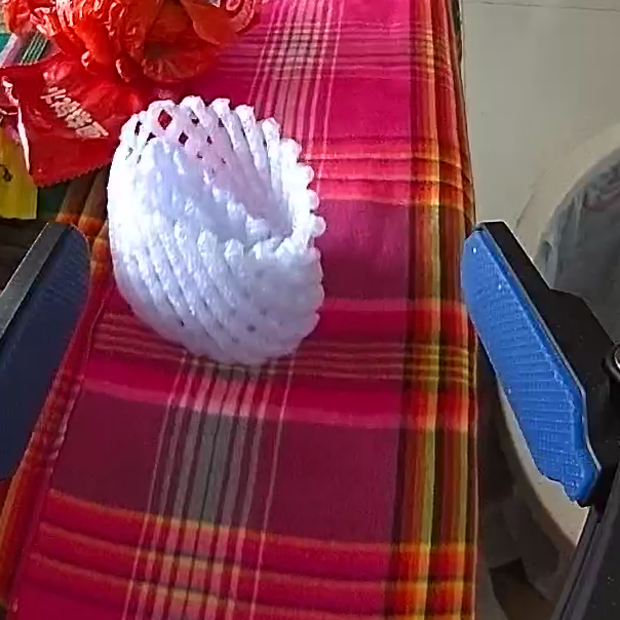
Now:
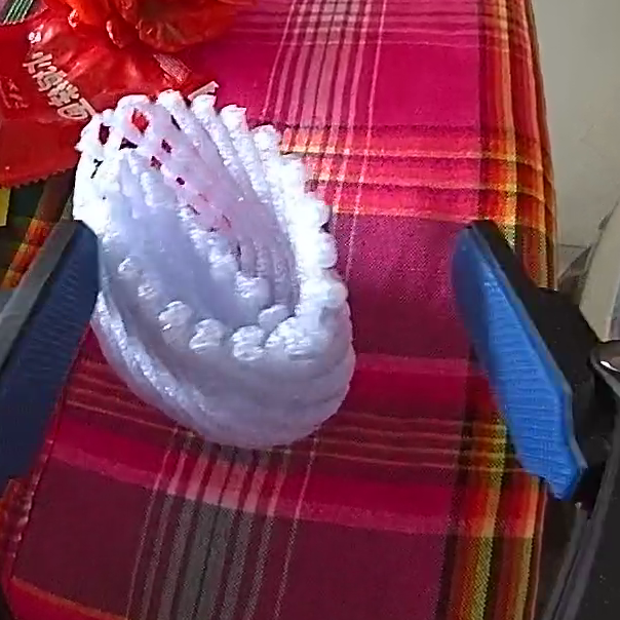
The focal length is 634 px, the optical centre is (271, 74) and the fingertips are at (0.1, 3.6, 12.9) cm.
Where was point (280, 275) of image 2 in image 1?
[274, 230]
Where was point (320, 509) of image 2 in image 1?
[299, 412]
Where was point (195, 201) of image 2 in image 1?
[212, 173]
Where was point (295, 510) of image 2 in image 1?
[279, 414]
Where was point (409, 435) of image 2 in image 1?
[365, 355]
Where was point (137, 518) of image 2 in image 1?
[154, 430]
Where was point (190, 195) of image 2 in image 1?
[208, 168]
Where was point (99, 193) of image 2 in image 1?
[133, 173]
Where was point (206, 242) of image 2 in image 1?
[223, 198]
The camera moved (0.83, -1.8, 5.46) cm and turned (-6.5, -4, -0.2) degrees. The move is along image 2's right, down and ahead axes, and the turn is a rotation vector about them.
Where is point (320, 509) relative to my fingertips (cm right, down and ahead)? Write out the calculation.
Same point in image 1: (299, 412)
Lens distortion: too large to triangulate
Depth by eye ≈ 11.3 cm
Right of the camera ≈ 1.1 cm
Down from the camera ≈ 9.4 cm
From the fingertips = (right, down, depth) − fingertips = (1.1, 9.4, 11.3) − (0.1, 3.6, 12.9) = (1.0, 5.8, -1.6) cm
Between the fingers? no
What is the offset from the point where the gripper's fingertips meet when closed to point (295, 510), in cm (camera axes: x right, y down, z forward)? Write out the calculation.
Same point in image 1: (279, 414)
Lens distortion: too large to triangulate
Depth by eye ≈ 11.3 cm
Right of the camera ≈ 0.5 cm
Down from the camera ≈ 9.4 cm
From the fingertips = (right, down, depth) − fingertips = (0.5, 9.4, 11.3) − (0.1, 3.6, 12.9) = (0.4, 5.8, -1.6) cm
Between the fingers? no
